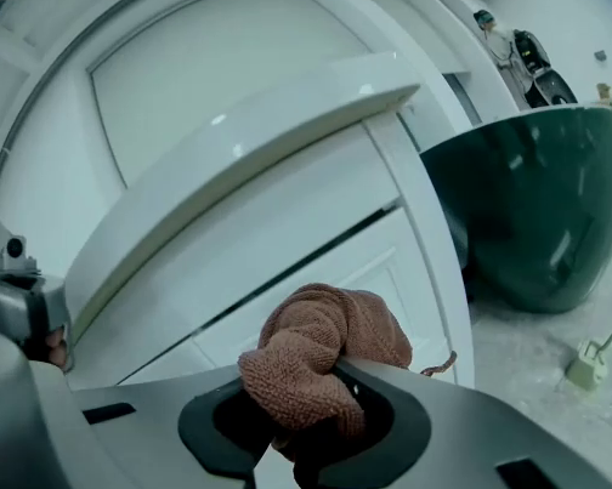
- Which one is more in the foreground, the spot at [317, 120] or the sink cabinet at pixel [276, 274]?
- The spot at [317, 120]
- Which one is more in the foreground, the spot at [418, 308] or the spot at [192, 268]?
- The spot at [192, 268]
- How far away does the spot at [241, 220] sit from the point where this was shot? Roughly is fine.
- ~18 centimetres
- What's the distance from my viewpoint to the spot at [200, 342]? Roughly is fine.
- ~18 centimetres
